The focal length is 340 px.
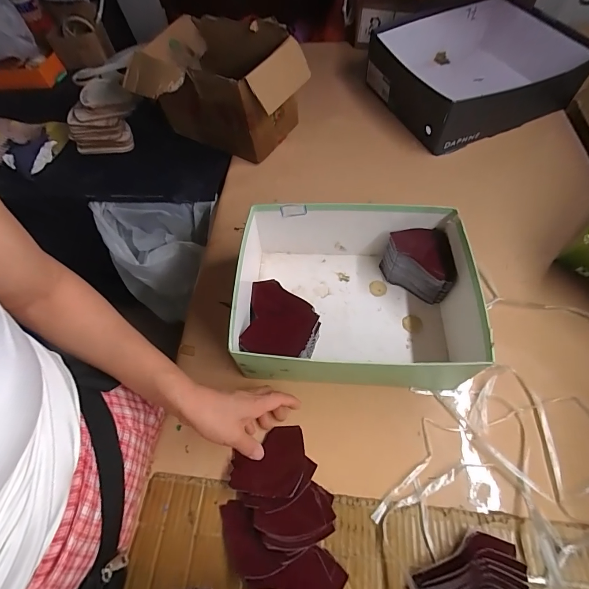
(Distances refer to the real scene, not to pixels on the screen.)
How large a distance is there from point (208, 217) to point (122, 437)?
1.470ft

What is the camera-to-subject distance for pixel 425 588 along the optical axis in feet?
1.198

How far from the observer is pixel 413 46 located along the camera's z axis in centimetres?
87.1

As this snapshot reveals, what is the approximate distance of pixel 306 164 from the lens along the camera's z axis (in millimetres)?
766

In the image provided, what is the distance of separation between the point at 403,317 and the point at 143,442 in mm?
386

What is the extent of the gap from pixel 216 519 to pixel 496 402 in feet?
1.249

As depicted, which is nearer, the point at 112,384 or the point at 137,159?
the point at 112,384

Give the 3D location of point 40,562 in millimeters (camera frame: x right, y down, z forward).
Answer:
(-204, 213, 283)

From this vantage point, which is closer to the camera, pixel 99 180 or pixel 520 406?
pixel 520 406

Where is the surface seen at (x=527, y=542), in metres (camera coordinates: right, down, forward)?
(0.255, 0.269, 0.400)

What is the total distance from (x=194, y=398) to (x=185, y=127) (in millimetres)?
594

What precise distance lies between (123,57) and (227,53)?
0.520 metres

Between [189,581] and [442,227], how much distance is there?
0.543m

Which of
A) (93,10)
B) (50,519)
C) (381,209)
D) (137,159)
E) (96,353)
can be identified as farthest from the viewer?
(93,10)

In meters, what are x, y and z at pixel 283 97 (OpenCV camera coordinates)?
(-0.020, -0.341, 0.571)

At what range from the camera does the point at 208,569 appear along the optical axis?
1.280 ft

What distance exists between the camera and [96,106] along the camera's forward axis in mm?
737

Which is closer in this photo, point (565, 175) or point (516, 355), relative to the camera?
point (516, 355)

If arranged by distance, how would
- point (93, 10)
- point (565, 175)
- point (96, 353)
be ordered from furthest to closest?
point (93, 10) > point (565, 175) > point (96, 353)

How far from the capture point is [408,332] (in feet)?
1.710

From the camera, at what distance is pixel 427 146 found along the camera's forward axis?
707mm

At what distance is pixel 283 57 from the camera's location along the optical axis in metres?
0.559

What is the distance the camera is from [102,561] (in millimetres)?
345
